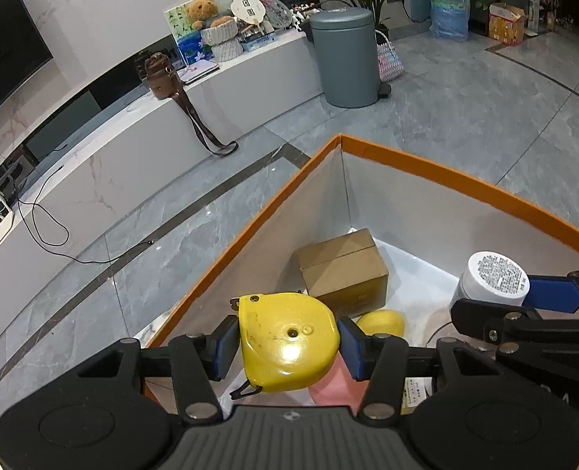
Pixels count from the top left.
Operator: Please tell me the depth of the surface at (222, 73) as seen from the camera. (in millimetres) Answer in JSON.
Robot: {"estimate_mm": 984}
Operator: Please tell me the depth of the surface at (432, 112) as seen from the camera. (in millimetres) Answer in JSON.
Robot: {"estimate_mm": 1043}
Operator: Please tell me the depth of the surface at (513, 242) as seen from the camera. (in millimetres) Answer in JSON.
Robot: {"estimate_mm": 167}
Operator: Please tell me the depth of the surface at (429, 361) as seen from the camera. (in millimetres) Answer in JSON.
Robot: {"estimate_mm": 85}
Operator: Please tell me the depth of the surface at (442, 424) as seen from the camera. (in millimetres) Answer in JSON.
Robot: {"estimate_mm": 49}
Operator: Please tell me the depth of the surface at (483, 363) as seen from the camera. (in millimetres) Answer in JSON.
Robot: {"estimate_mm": 72}
